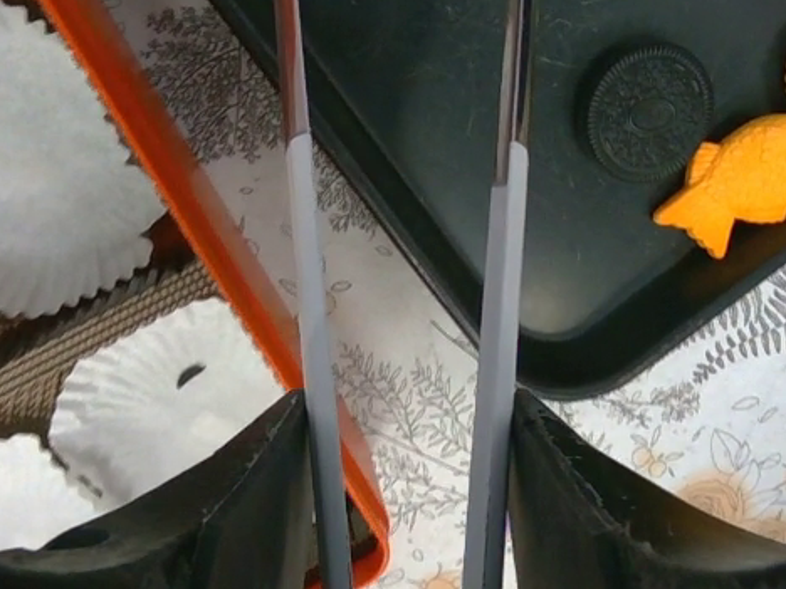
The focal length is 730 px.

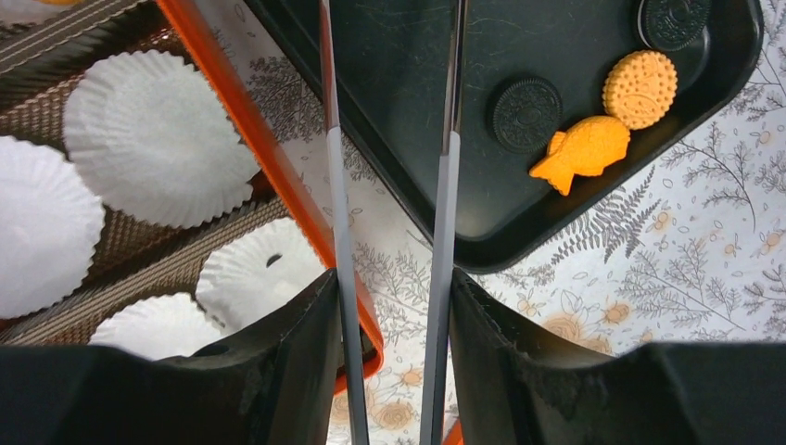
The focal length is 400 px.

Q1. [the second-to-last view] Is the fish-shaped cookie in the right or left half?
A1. right

